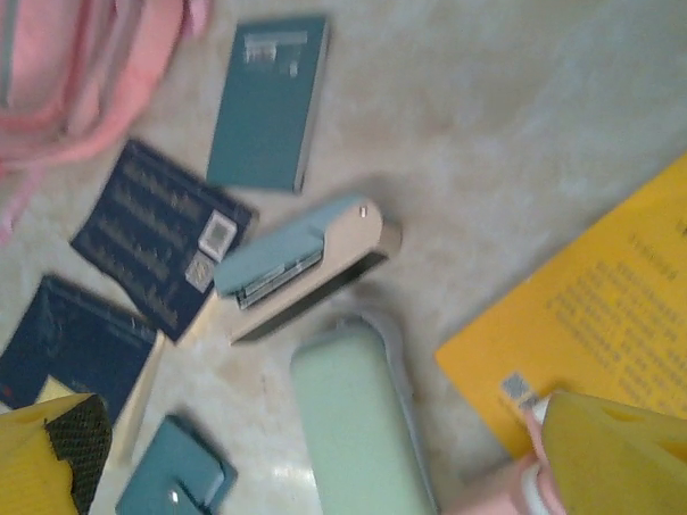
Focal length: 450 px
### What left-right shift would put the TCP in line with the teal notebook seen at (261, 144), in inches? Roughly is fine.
Measured left/right from the fingertips, the teal notebook seen at (261, 144) sits 2 in to the left.

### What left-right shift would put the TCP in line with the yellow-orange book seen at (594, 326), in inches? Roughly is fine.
Measured left/right from the fingertips, the yellow-orange book seen at (594, 326) sits 6 in to the right.

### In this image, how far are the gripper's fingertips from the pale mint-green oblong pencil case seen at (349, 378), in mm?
The distance from the fingertips to the pale mint-green oblong pencil case seen at (349, 378) is 196 mm.

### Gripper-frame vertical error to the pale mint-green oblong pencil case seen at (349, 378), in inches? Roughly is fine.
The up/down offset of the pale mint-green oblong pencil case seen at (349, 378) from the tool axis, in the gripper's own frame, is 5 in down.

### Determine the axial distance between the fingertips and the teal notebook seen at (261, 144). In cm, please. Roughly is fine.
Measured along the approach axis, the fingertips are short of the teal notebook seen at (261, 144) by 31 cm.

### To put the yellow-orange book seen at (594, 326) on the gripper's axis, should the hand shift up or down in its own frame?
For pointing at the yellow-orange book seen at (594, 326), the required vertical shift in the gripper's own frame is down.

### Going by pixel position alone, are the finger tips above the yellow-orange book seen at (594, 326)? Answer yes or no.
No.

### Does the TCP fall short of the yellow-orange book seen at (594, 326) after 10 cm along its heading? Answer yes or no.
Yes.

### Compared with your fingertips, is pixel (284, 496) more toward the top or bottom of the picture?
Pixel (284, 496) is closer to the bottom edge than the fingertips.

